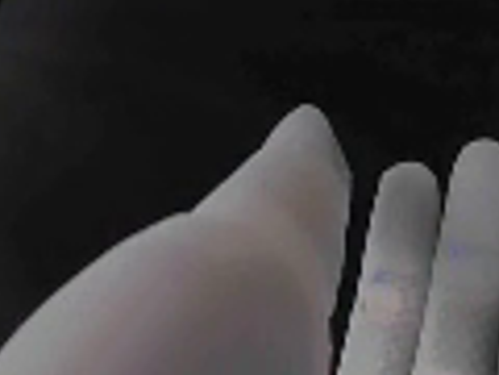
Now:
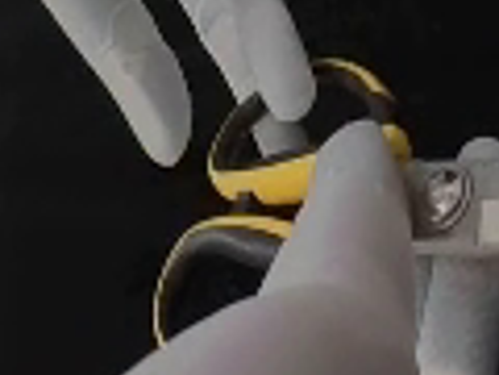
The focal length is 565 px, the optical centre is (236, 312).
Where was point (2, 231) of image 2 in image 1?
[161, 95]
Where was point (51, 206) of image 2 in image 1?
[217, 86]
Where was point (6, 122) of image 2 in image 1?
out of view
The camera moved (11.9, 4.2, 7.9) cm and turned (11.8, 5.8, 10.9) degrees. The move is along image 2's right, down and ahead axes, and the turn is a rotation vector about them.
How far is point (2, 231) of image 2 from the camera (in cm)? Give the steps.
Same point in image 1: (161, 95)
Lens distortion: too large to triangulate
Estimated depth ~ 85.0 cm
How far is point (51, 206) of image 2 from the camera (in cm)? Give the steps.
Same point in image 1: (217, 86)
Lens distortion: too large to triangulate
Estimated depth ~ 80.6 cm
